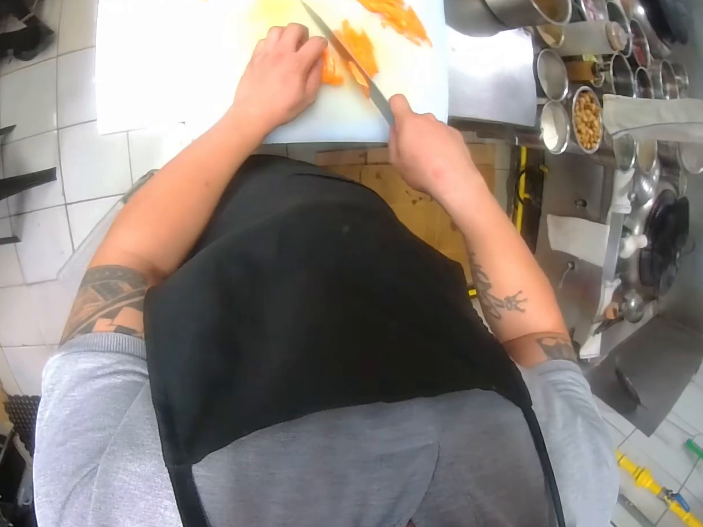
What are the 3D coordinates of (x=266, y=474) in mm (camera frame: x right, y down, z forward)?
(-37, 99, 140)

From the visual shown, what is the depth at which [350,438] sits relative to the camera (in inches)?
6.41

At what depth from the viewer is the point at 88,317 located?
0.195 metres

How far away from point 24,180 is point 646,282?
2.582m

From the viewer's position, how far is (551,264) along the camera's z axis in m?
1.308

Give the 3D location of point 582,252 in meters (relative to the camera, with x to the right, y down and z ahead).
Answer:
(0.904, -0.040, 1.152)

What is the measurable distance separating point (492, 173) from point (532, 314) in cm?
154.7

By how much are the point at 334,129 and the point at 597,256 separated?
3.716 ft

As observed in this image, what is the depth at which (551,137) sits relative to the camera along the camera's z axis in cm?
69.0

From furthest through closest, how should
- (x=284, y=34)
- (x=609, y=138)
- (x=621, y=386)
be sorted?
(x=621, y=386) → (x=609, y=138) → (x=284, y=34)

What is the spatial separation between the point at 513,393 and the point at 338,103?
16.42 inches

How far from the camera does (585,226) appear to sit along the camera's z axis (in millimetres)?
1104

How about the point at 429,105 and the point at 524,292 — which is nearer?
the point at 524,292

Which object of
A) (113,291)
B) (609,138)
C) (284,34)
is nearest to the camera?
(113,291)

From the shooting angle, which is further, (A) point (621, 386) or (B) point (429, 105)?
(A) point (621, 386)

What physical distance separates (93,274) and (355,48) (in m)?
0.425

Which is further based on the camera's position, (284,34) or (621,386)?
(621,386)

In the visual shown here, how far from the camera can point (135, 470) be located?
0.120 metres

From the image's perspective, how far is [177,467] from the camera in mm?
125

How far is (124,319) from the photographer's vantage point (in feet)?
0.668

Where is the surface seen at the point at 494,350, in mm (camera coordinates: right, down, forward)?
(106, 63, 238)

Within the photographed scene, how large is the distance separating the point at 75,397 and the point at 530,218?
178.8 centimetres

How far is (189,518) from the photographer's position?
0.110m
